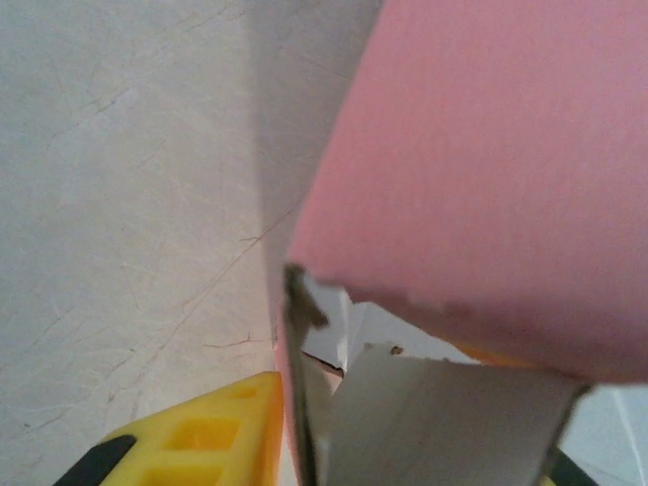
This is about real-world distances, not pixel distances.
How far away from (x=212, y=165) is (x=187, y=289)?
5.1 cm

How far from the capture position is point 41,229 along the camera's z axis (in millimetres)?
141

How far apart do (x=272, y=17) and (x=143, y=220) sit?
0.113 m

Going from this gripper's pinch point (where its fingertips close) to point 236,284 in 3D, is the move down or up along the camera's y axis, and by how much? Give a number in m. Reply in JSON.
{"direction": "up", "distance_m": 0.020}

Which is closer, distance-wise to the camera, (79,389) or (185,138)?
(79,389)

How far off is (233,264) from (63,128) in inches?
3.29

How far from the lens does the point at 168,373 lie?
14.0cm

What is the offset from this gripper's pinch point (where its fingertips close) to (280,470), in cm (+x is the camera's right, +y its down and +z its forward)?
(-1.4, 4.5, 4.8)

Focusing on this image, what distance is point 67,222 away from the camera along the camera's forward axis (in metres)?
0.143

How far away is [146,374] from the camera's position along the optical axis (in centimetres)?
13.8

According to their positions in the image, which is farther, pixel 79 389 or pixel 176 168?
pixel 176 168

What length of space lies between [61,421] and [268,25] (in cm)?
18.0

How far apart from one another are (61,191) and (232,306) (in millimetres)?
76

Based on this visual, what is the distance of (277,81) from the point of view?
0.179 metres

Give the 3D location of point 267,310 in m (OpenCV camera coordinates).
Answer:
(-0.019, 0.025, 0.153)

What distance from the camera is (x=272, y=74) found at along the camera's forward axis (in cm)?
17.9

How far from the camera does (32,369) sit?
0.427 ft

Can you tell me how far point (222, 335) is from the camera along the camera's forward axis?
0.147m

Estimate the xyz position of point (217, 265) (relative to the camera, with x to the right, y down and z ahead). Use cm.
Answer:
(-3.9, 0.8, 15.3)

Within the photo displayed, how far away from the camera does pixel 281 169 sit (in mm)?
169

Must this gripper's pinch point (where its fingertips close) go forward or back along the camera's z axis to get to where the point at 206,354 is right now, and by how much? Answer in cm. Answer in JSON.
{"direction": "forward", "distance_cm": 5.2}

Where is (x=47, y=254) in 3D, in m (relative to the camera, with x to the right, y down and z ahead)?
(-0.096, 0.004, 0.139)

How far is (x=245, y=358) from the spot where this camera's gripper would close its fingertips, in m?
0.062

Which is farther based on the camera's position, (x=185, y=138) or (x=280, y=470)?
(x=185, y=138)

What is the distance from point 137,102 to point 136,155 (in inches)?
0.91
